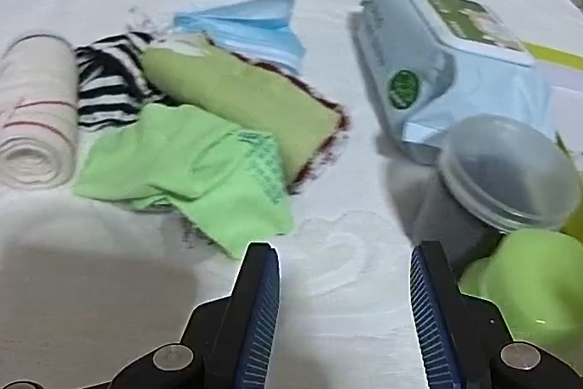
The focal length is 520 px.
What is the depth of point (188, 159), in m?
0.210
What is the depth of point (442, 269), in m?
0.106
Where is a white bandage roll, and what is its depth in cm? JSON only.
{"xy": [34, 91], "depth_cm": 20.6}
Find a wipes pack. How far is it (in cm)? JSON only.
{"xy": [438, 56], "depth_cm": 28.3}
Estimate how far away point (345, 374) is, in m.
0.192
